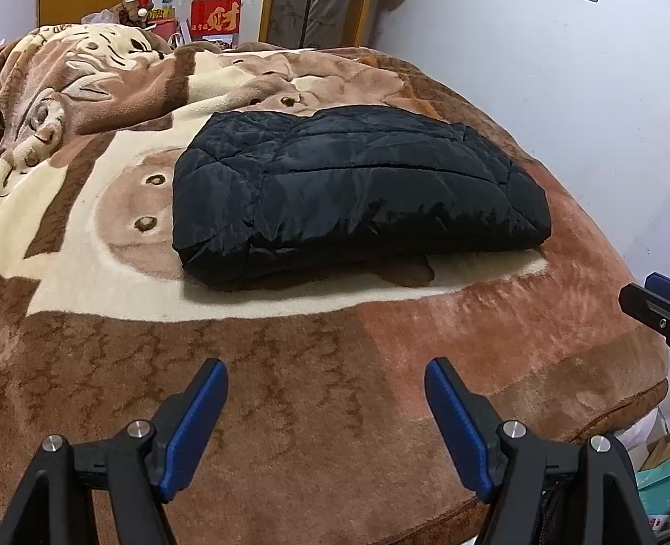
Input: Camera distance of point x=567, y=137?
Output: ~104.4 cm
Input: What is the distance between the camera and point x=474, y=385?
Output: ~28.8 cm
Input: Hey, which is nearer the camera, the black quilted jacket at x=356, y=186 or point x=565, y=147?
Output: the black quilted jacket at x=356, y=186
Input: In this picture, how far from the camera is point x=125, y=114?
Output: ~52.4 cm
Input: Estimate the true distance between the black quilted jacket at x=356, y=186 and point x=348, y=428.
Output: ~22.7 cm
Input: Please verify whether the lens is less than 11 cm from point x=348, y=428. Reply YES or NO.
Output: NO
